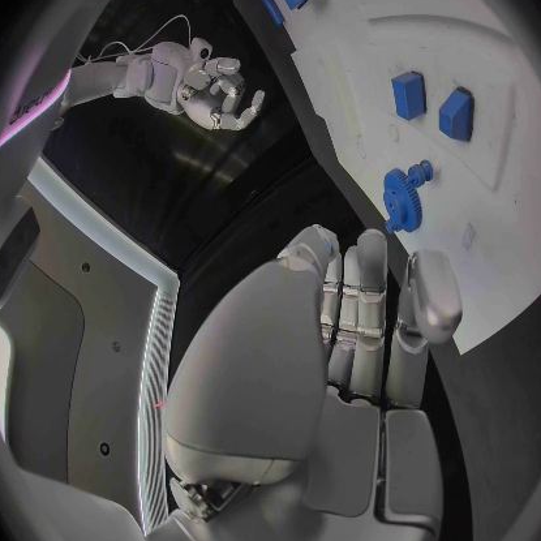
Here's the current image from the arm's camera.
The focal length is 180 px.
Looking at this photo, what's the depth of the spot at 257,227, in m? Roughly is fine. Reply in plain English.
The spot at 257,227 is at a depth of 1.15 meters.
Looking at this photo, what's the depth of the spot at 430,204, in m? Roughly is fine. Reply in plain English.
The spot at 430,204 is at a depth of 0.11 meters.
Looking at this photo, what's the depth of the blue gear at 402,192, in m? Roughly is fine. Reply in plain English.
The blue gear at 402,192 is at a depth of 0.13 meters.
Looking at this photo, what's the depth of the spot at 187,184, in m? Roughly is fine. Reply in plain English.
The spot at 187,184 is at a depth of 1.08 meters.
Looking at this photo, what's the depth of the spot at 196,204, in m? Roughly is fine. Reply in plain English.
The spot at 196,204 is at a depth of 1.18 meters.
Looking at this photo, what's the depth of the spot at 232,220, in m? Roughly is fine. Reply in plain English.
The spot at 232,220 is at a depth of 1.30 meters.
